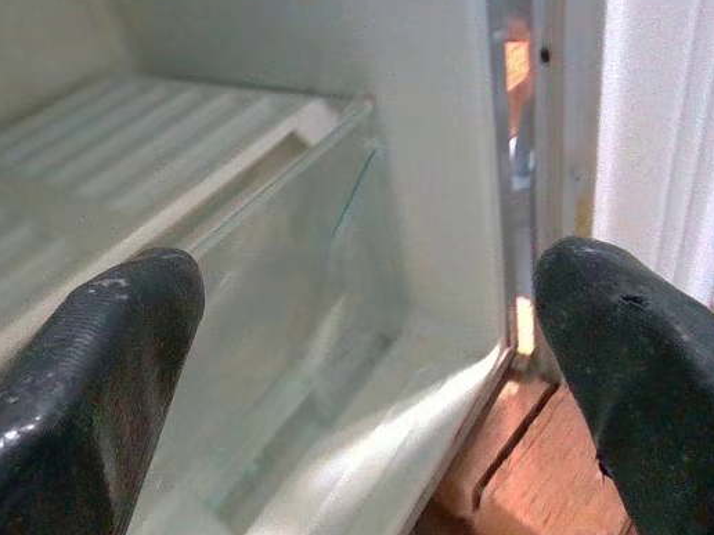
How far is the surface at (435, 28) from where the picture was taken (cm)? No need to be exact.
I'd say 32 cm.
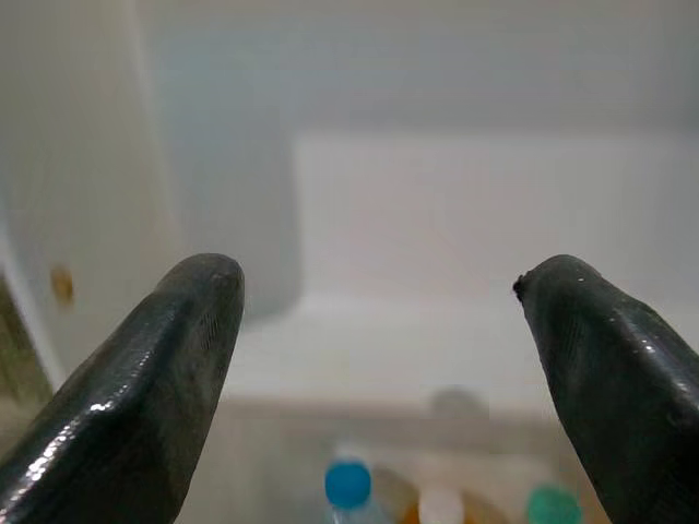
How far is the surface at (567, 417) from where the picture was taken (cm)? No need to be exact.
I'd say 8 cm.
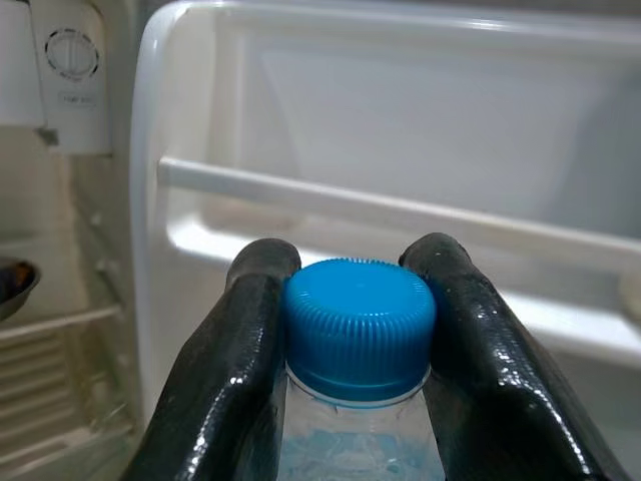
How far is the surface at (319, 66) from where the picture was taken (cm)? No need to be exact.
I'd say 24 cm.
